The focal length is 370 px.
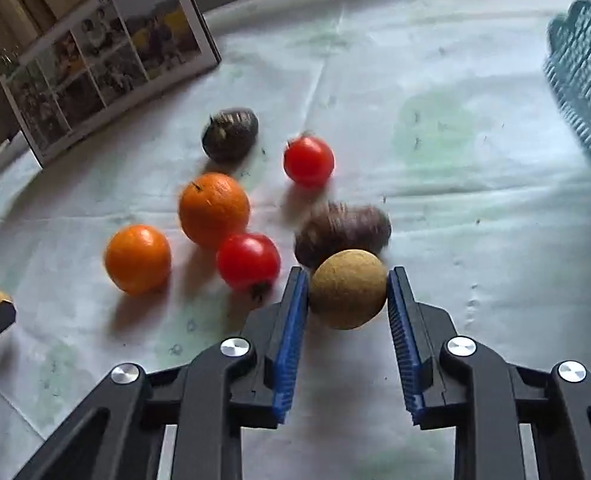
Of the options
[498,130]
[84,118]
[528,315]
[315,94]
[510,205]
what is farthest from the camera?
[84,118]

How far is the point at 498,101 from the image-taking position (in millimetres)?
179

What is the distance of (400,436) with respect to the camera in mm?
116

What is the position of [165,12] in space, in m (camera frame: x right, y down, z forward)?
(-0.143, -0.227, 0.309)

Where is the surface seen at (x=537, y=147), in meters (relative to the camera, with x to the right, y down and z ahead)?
(0.123, -0.044, 0.153)

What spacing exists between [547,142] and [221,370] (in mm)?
181

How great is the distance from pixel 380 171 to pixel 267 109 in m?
0.12

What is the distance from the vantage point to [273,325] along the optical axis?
9.6cm

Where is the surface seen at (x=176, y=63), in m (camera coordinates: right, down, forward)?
(-0.133, -0.181, 0.343)

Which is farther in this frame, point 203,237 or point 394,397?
point 203,237

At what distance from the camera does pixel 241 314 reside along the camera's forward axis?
0.567 feet

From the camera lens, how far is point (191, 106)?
31.1 cm

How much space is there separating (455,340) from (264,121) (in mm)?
214

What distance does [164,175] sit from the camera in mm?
265

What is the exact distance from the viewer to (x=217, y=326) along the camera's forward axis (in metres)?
0.17

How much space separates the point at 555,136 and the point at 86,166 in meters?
0.41

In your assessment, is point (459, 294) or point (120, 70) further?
point (120, 70)

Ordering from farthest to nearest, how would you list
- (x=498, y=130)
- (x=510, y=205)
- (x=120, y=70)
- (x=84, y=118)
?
(x=84, y=118) > (x=120, y=70) > (x=498, y=130) > (x=510, y=205)

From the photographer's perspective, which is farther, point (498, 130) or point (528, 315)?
point (498, 130)

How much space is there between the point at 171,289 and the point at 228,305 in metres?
0.04

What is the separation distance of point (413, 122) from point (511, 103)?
0.06 meters

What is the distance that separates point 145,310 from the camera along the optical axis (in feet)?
0.65

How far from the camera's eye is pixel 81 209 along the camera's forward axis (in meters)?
0.29
